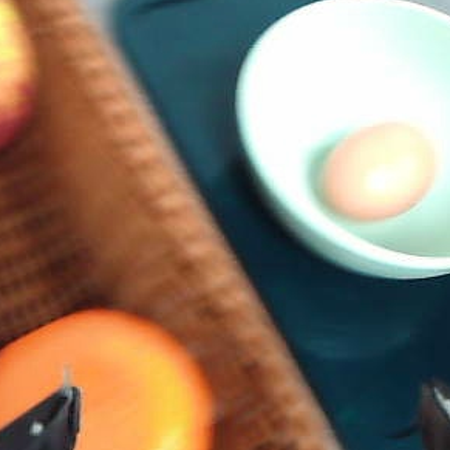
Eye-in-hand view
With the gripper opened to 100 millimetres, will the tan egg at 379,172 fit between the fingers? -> yes
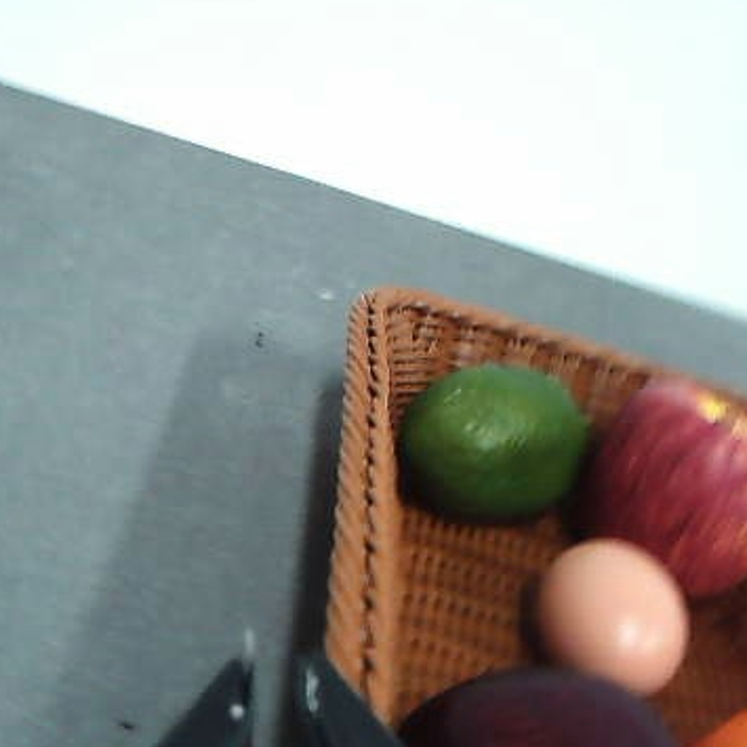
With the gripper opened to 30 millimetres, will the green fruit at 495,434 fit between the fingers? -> no
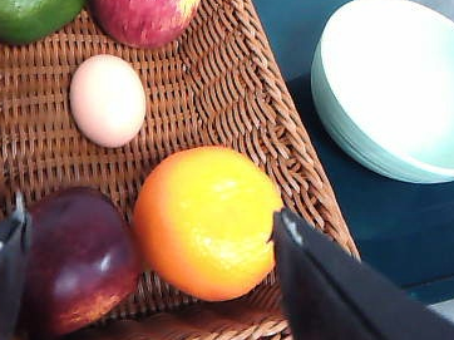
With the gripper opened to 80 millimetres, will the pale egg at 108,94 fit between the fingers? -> yes
